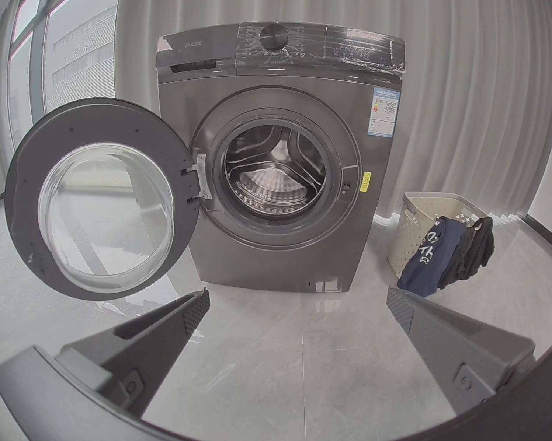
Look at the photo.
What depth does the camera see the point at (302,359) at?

Roughly 20.9 inches from the viewpoint.

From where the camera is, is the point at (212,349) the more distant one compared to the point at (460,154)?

no

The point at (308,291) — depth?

Approximately 28.2 inches.

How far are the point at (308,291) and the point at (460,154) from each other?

Around 49.0 inches.

